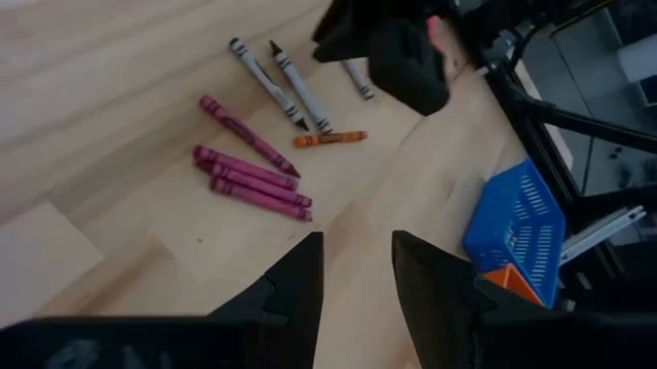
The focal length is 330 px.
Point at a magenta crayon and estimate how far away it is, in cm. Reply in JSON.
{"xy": [213, 108], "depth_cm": 23.5}
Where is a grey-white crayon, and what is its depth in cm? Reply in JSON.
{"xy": [281, 57], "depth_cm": 28.2}
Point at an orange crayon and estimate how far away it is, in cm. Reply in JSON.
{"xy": [306, 141], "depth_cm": 27.7}
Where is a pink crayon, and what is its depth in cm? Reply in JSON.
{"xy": [206, 157], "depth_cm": 22.4}
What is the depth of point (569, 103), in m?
3.030
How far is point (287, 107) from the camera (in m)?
0.274
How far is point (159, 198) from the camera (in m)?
0.205
